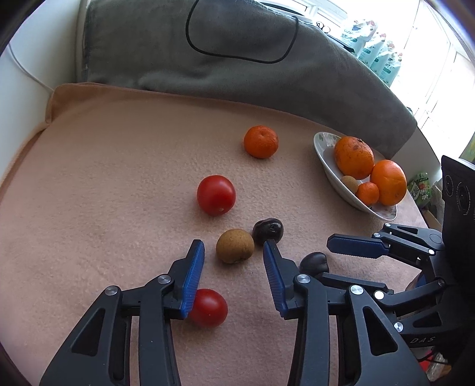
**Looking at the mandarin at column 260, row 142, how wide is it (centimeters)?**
About 4 centimeters

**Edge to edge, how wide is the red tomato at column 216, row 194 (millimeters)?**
About 31 millimeters

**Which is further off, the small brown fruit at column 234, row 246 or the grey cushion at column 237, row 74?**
The grey cushion

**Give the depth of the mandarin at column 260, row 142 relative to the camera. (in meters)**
About 0.20 meters

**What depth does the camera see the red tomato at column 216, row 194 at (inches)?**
About 5 inches

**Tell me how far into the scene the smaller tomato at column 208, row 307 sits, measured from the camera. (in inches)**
About 3 inches

